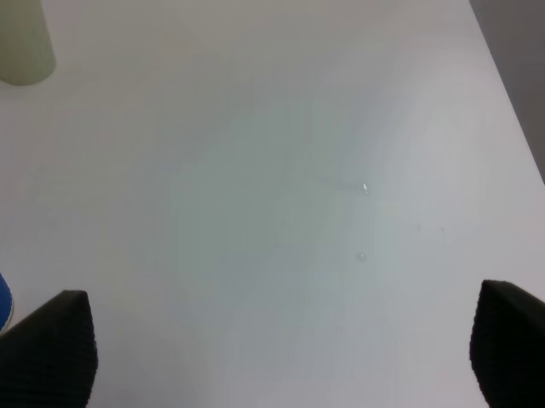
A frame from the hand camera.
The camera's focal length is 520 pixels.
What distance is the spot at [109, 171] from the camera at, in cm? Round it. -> About 42 cm.
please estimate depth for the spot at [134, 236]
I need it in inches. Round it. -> About 15 in.
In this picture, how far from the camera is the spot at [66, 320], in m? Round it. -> About 0.10 m.
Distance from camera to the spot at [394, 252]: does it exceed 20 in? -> No.
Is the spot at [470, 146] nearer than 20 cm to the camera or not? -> No.
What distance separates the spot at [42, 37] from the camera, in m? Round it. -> About 0.45 m.
